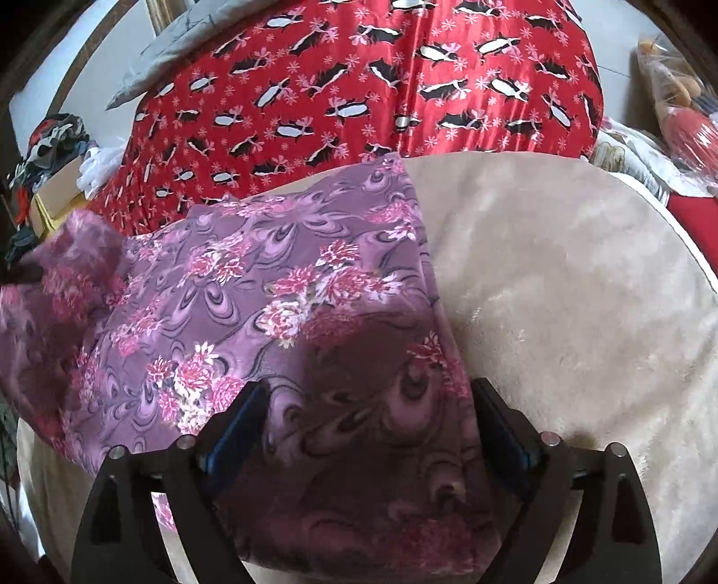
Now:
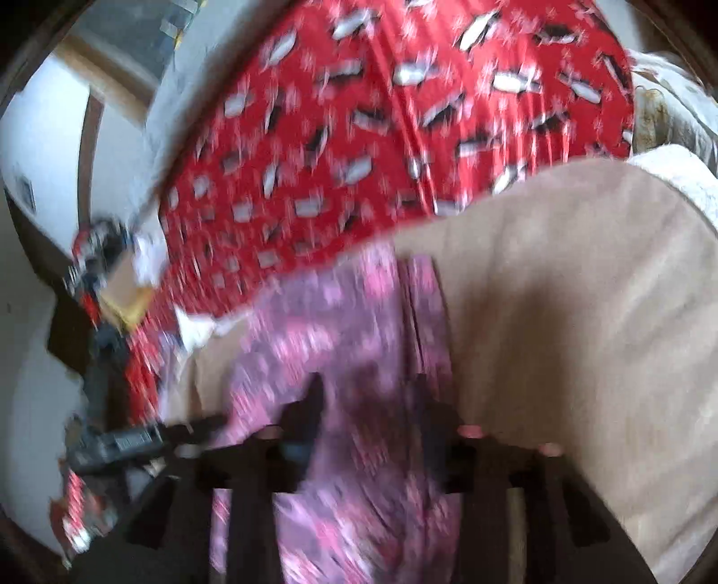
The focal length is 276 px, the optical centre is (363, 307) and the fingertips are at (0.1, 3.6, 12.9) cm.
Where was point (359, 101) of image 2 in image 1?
[382, 56]
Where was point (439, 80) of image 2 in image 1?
[453, 65]
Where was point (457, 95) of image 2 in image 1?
[460, 80]
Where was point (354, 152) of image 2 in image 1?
[358, 93]
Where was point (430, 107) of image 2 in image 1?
[436, 80]
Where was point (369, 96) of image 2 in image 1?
[394, 54]
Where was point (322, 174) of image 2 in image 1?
[320, 101]
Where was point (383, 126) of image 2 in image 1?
[393, 80]
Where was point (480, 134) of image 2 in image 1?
[465, 115]
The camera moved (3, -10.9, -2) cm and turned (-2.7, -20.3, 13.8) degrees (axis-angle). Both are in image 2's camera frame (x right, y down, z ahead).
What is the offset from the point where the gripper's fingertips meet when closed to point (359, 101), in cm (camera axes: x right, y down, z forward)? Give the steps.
In image 1: (382, 56)
Lens distortion: too large to triangulate
Estimated depth: about 22.0 cm
Right of the camera: about -0.4 cm
Down from the camera: about -20.6 cm
From the fingertips = (right, down, depth) - fingertips = (-0.4, -20.6, 22.0) - (0.1, 3.6, 12.9) = (-0.5, -24.2, 9.1) cm
Between the fingers? no
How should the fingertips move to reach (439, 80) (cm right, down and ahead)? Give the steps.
In image 1: (453, 65)
Lens distortion: too large to triangulate
Estimated depth: about 18.7 cm
Right of the camera: about 7.2 cm
Down from the camera: about -21.4 cm
From the fingertips = (right, down, depth) - fingertips = (7.2, -21.4, 18.7) - (0.1, 3.6, 12.9) = (7.1, -25.0, 5.8) cm
Between the fingers? no
